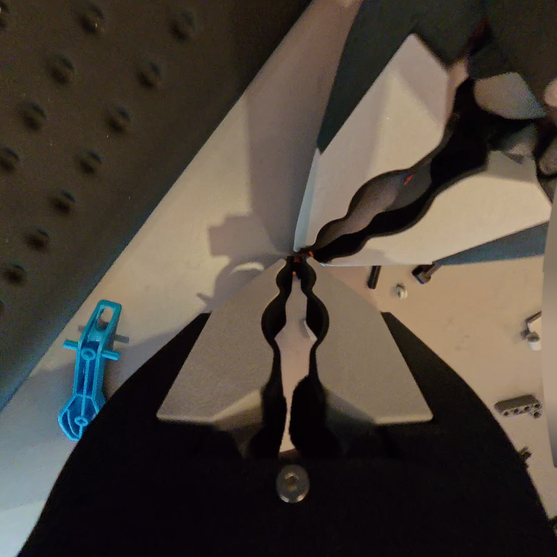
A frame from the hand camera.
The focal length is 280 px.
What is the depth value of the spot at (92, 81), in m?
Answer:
Depth: 0.118 metres.
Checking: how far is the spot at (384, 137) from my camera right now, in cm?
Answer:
Looks like 8.6 centimetres.
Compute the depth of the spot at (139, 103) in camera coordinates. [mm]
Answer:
Around 121 millimetres.
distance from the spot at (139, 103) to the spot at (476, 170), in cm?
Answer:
That's roughly 12.6 centimetres.
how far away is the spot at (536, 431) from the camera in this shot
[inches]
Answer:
The camera is 8.3 inches from the spot at (536, 431).
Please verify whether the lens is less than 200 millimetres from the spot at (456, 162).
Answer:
yes
